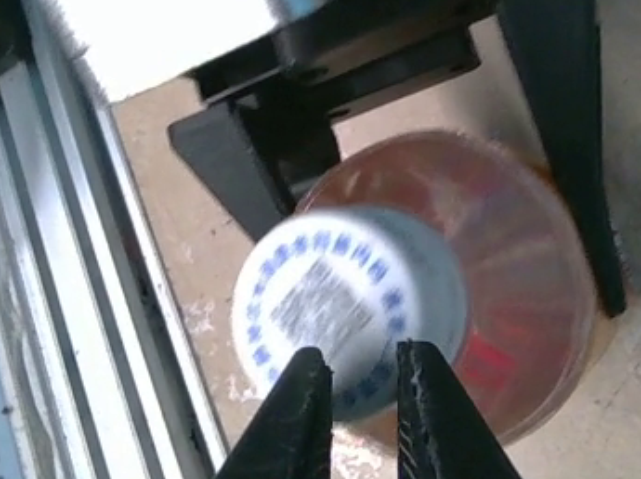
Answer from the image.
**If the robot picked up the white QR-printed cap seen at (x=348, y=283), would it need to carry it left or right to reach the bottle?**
Right

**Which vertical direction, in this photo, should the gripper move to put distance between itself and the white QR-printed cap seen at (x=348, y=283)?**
Down

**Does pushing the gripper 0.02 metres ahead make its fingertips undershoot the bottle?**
Yep

